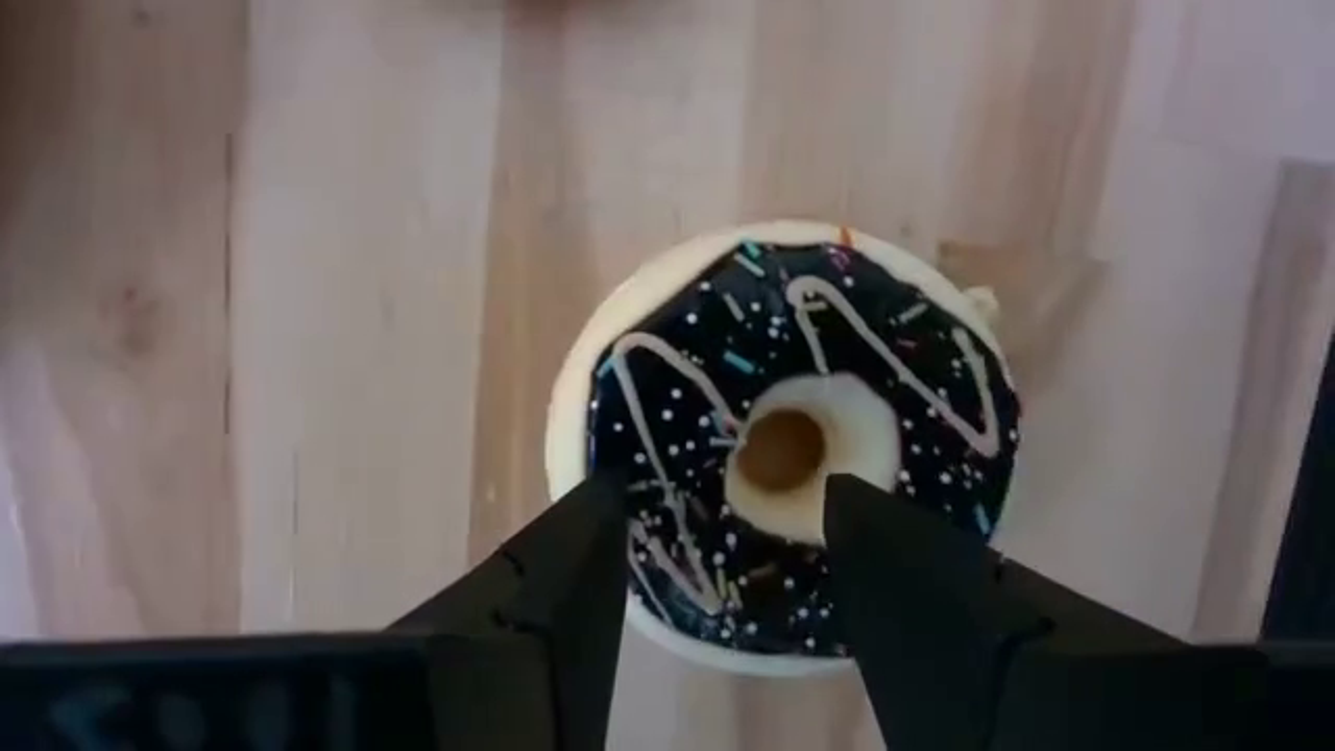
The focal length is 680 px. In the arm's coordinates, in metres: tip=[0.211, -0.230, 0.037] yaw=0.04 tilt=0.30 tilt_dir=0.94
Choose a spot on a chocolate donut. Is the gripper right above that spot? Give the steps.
Chocolate donut: at (804, 437)
Going straight down, the gripper lands at: (716, 480)
Error right in the picture: about 0.019 m
Error up in the picture: about 0.006 m
Picture right, in the arm's axes = (cos(yaw), sin(yaw)) = (cos(0.04), sin(0.04)) = (0.999, 0.040)
Picture up, in the arm's axes = (-sin(yaw), cos(yaw)) = (-0.040, 0.999)
Move = error right * picture right + error up * picture up = 0.019 * (0.999, 0.040) + 0.006 * (-0.040, 0.999) = (0.019, 0.007) m
Target = tip + move = (0.211, -0.230) + (0.019, 0.007) = (0.230, -0.223) m
Length of the move = sqrt(0.019^2 + 0.007^2) = 0.02025 m
Lined up (within 0.02 m)? 0.02025 >= 0.02, so no
